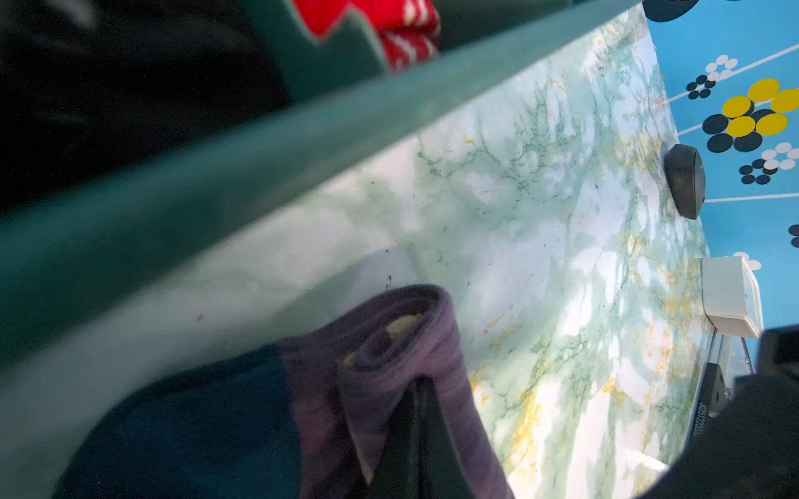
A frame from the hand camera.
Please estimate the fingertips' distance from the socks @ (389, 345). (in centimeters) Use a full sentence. From the end effector fingertips to the socks @ (389, 345) it is 2.0cm.
